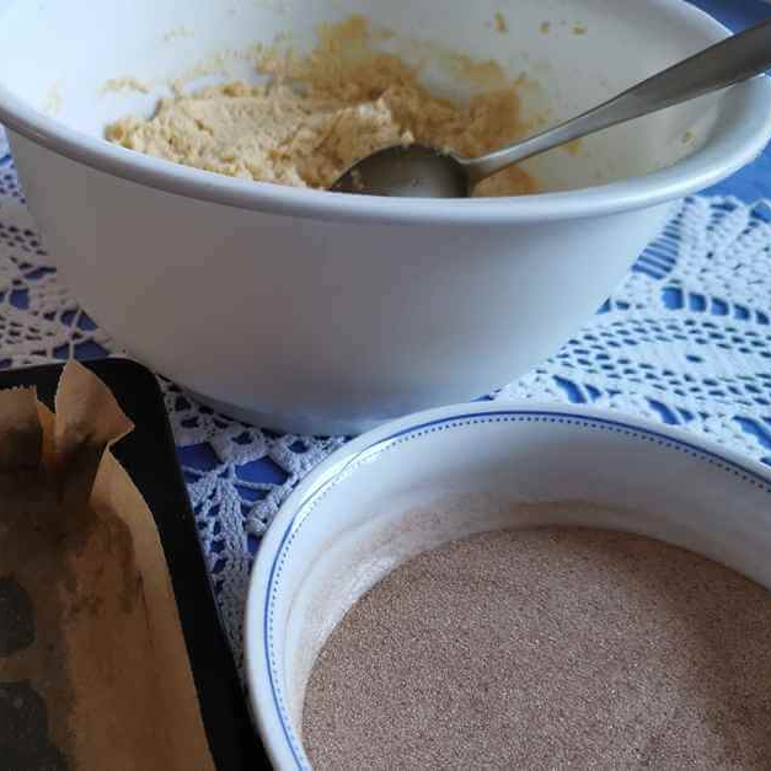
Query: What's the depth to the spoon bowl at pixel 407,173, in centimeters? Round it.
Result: 45
